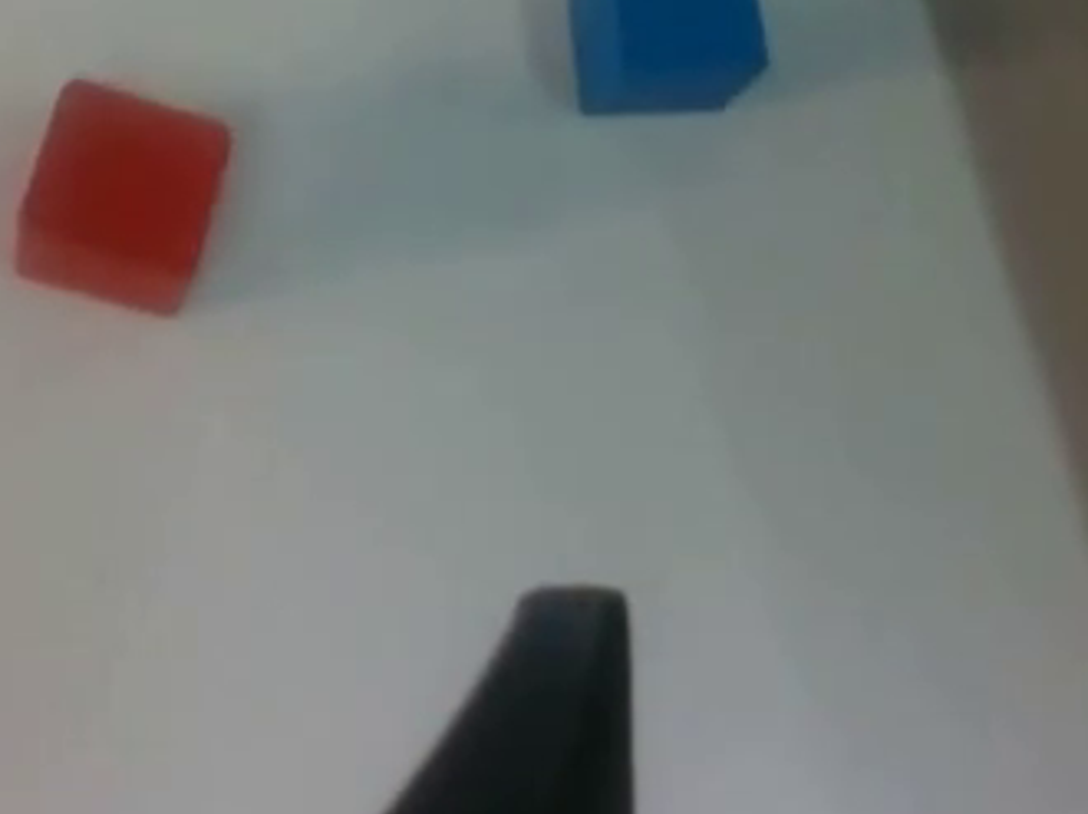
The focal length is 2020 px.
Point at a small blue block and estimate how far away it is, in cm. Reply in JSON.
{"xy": [667, 34], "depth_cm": 37.2}
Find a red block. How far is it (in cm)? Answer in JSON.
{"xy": [126, 179], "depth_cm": 32.7}
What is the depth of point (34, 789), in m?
0.32
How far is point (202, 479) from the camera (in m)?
0.35
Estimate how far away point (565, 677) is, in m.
0.13
